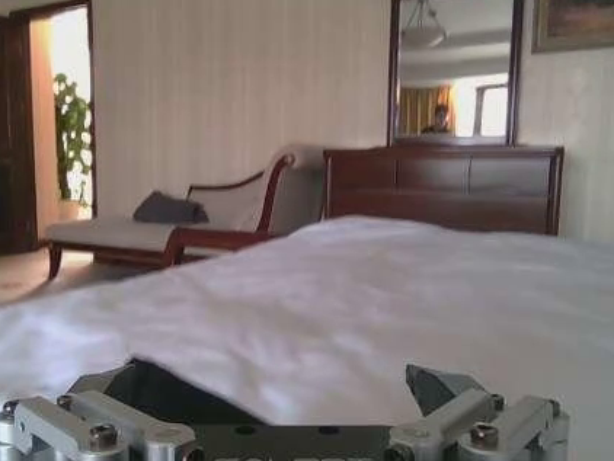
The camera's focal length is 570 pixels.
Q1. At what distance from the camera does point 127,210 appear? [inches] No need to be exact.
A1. 169in

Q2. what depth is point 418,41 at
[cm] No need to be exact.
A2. 334cm

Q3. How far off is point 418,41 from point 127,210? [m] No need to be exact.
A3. 2.40m

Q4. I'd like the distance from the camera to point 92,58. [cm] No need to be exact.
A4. 430cm

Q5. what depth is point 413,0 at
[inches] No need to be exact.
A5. 131in

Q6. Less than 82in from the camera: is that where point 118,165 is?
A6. No

